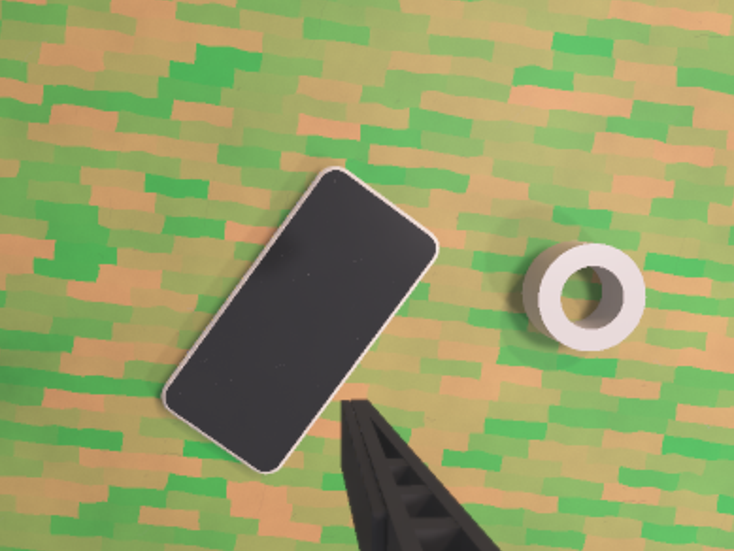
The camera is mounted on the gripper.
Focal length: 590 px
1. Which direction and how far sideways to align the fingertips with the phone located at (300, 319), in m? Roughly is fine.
0.04 metres right.
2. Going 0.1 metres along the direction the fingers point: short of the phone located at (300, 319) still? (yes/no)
Yes.
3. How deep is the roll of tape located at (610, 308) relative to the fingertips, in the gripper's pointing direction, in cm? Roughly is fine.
19 centimetres.
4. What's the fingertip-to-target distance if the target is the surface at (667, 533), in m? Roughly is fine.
0.34 metres.
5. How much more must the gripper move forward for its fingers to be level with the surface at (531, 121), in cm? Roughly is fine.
20 centimetres.
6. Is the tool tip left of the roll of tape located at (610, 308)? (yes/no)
Yes.
